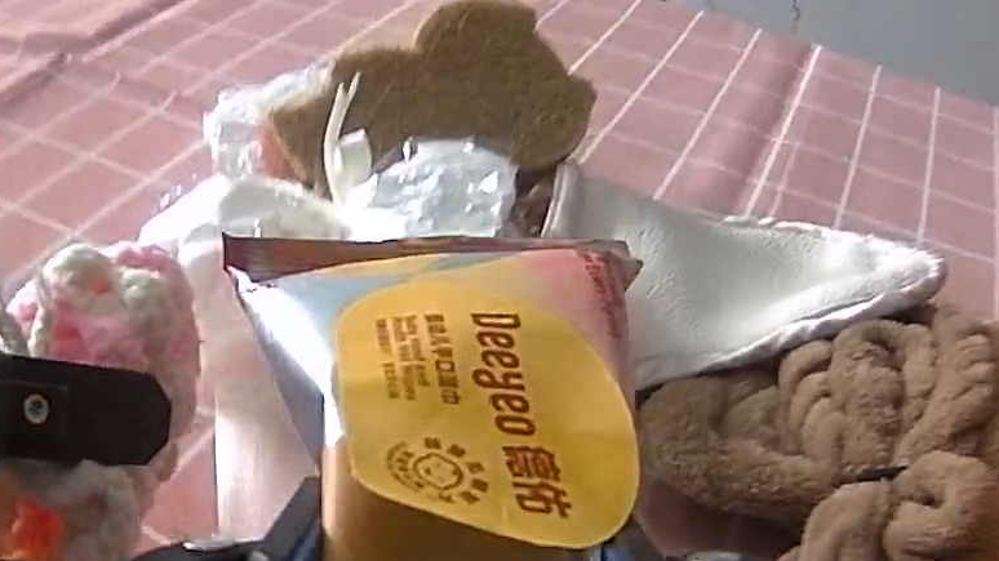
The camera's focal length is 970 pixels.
toward the white cloth at (727, 293), the camera-relative depth direction for the yellow Deeyeo label: farther
direction to move the yellow Deeyeo label to reach the white cloth at (727, 293), left or right: right
In image terms, the vertical direction the yellow Deeyeo label must move to reach the white cloth at (727, 293) is up.
